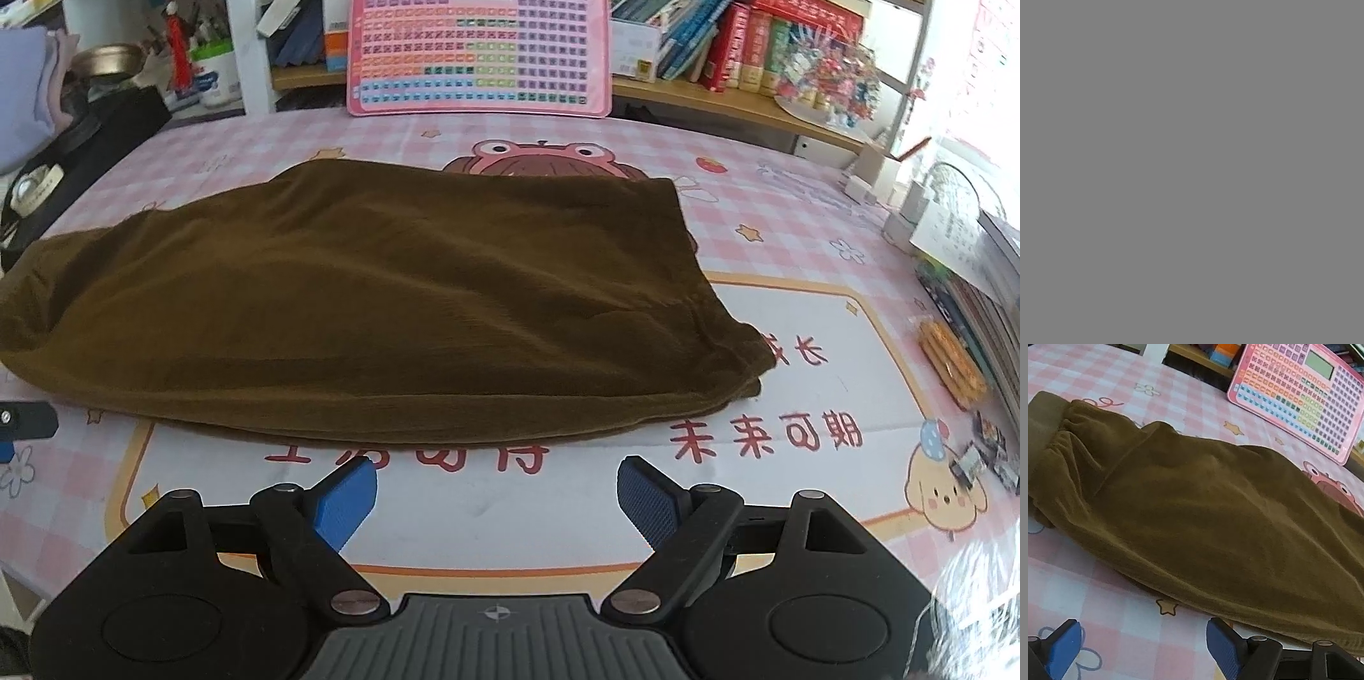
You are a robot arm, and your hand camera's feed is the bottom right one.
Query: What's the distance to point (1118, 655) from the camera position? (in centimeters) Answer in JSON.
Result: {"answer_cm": 15.5}
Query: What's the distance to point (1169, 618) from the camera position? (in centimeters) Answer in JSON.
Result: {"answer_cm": 18.7}
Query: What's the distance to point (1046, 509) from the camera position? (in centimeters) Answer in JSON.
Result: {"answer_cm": 14.9}
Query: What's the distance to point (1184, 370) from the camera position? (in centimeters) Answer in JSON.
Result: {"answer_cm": 57.5}
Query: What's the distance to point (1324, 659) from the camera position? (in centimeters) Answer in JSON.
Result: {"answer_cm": 8.1}
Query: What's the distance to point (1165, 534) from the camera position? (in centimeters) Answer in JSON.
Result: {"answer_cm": 21.0}
